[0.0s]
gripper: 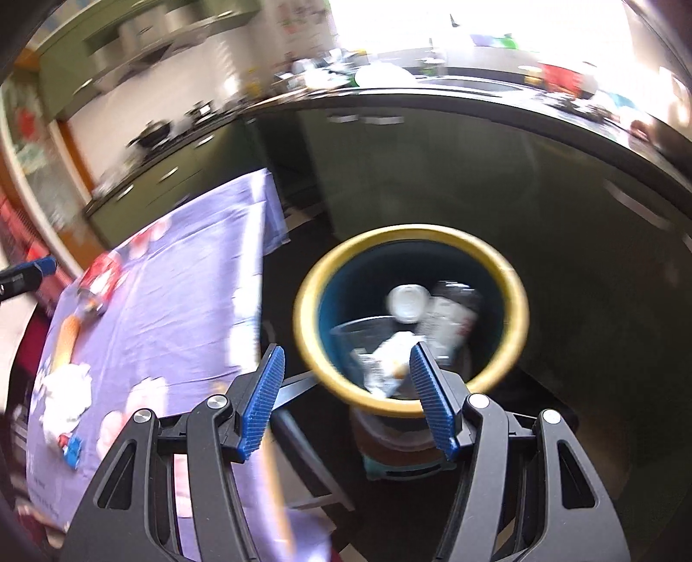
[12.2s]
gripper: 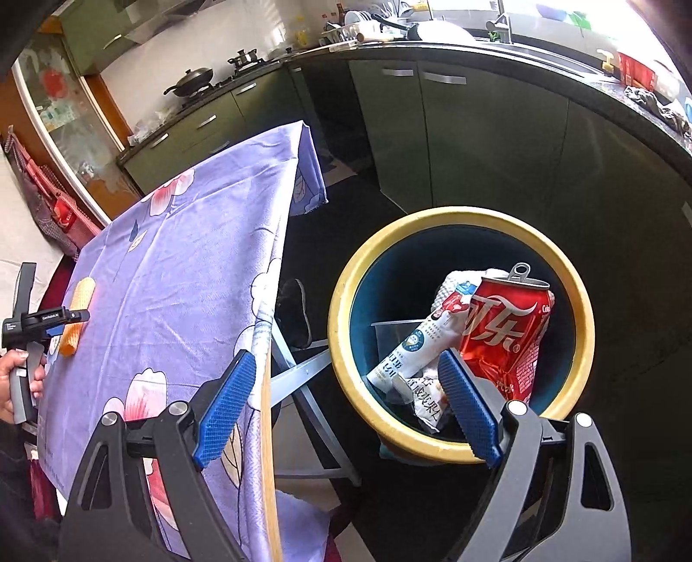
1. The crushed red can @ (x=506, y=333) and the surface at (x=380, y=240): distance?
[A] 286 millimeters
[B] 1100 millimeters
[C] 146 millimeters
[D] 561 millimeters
[C] 146 millimeters
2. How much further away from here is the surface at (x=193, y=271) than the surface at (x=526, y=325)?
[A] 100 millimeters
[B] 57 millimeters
[A] 100 millimeters
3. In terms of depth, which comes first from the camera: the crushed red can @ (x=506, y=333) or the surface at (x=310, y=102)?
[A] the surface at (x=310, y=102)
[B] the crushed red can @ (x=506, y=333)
[B] the crushed red can @ (x=506, y=333)
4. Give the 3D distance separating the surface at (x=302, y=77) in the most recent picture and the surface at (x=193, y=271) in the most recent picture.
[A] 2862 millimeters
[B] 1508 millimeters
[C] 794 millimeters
[B] 1508 millimeters
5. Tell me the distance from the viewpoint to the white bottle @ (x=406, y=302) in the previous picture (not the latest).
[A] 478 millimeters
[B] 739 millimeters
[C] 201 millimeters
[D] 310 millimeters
[D] 310 millimeters
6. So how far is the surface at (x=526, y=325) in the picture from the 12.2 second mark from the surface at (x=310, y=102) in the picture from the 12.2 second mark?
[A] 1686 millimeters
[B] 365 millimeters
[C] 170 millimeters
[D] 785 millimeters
[A] 1686 millimeters
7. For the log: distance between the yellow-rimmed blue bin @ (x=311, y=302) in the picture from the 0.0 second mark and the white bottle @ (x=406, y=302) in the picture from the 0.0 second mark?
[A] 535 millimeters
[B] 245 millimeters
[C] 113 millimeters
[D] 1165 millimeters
[C] 113 millimeters
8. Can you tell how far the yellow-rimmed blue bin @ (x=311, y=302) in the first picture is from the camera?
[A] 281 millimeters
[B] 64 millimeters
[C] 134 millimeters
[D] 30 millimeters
[A] 281 millimeters
